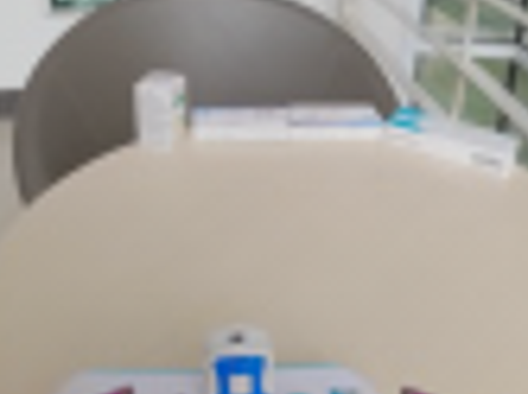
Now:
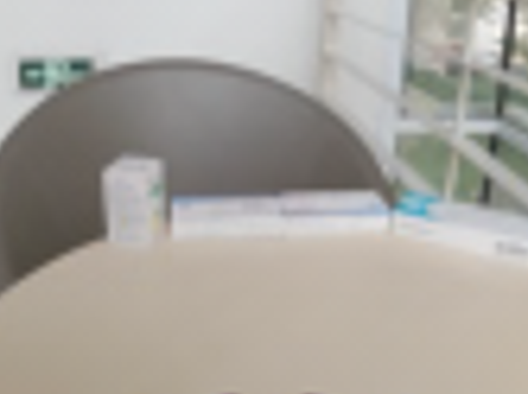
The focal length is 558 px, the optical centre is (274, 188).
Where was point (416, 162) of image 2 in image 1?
[432, 86]
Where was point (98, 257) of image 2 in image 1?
[127, 160]
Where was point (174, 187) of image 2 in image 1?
[196, 98]
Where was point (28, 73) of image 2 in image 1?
out of view
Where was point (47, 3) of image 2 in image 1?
out of view
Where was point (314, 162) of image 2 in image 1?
[329, 79]
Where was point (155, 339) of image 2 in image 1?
[176, 222]
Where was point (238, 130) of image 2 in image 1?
[259, 48]
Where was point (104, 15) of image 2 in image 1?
out of view
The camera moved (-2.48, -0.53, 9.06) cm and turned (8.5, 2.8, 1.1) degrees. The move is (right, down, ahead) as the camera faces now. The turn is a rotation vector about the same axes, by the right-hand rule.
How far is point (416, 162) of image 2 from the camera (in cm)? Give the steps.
Match in image 1: (432, 86)
Lens distortion: too large to triangulate
Depth by eye ~ 279.0 cm
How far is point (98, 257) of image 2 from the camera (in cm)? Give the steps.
Match in image 1: (127, 160)
Lens distortion: too large to triangulate
Depth by eye ~ 49.5 cm
